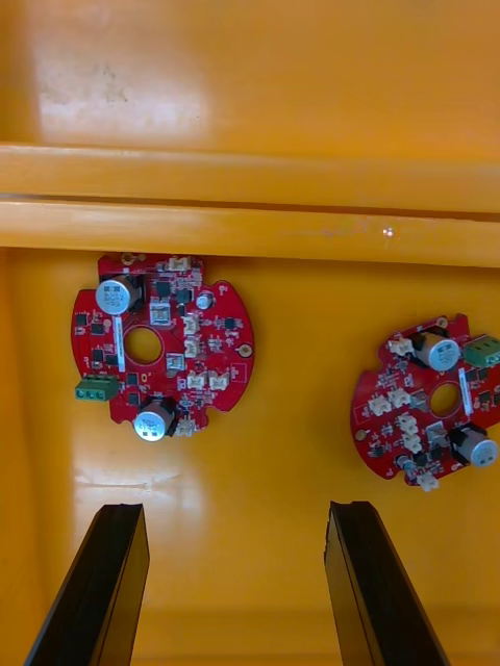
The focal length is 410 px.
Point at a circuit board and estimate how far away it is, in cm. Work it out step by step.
Location: (207, 346)
Opposite edges: (72, 337), (253, 350)
Apparent span = √((253 - 72)² + (350 - 337)²) = 181 px
Physical span ≈ 8.9 cm
Depth = focal length × physical span / apparent span = 410 × 8.9 / 181 = 20.2 cm
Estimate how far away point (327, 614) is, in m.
0.261
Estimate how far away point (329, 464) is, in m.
0.230
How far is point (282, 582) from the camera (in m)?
0.252
